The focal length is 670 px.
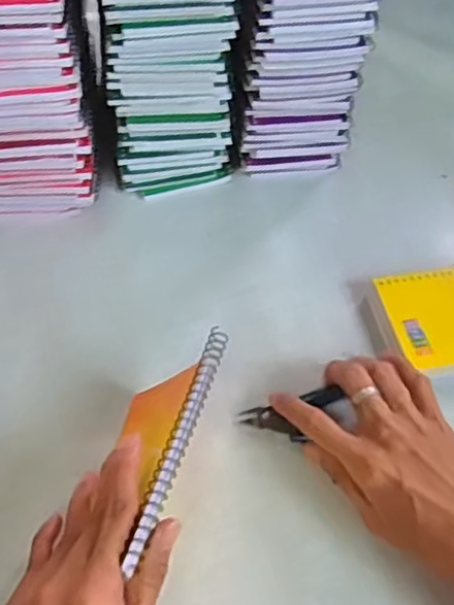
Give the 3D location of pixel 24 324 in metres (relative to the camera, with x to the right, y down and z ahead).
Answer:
(-0.151, 0.015, 0.500)

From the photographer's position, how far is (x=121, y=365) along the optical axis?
1.601ft

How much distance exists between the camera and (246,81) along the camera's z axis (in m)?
0.517

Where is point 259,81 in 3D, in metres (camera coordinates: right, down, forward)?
(0.026, -0.174, 0.509)

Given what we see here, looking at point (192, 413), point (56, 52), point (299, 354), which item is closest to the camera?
point (192, 413)

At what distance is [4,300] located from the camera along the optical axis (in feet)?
1.673

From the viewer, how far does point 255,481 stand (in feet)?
1.436

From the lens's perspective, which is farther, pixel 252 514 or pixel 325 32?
pixel 325 32

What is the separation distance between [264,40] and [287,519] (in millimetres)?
325

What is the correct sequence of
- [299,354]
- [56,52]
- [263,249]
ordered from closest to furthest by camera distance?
1. [56,52]
2. [299,354]
3. [263,249]

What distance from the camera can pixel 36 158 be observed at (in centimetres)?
51.1

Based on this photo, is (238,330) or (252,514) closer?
(252,514)

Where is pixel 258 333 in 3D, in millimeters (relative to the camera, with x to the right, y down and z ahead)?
(24, 22, 513)

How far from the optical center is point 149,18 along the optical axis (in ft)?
1.423

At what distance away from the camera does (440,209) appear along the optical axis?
59.0 cm

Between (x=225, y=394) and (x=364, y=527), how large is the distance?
0.403 ft

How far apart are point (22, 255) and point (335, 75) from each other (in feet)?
0.953

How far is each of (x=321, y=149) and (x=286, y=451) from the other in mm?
266

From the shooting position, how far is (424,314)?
1.644 ft

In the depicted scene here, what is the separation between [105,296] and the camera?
20.59 inches

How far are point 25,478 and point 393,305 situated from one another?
283 mm

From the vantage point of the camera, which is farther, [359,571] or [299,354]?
[299,354]
